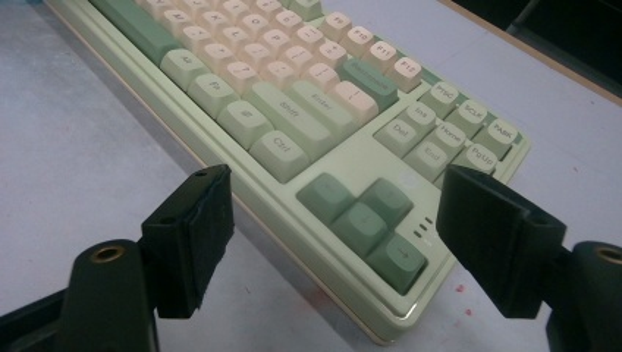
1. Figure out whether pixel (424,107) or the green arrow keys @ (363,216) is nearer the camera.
the green arrow keys @ (363,216)
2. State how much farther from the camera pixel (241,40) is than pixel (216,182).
approximately 0.094 m
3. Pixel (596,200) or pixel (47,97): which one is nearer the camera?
pixel (47,97)
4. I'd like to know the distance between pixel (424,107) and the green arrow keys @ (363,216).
approximately 0.082 m
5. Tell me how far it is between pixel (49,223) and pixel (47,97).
approximately 0.075 m
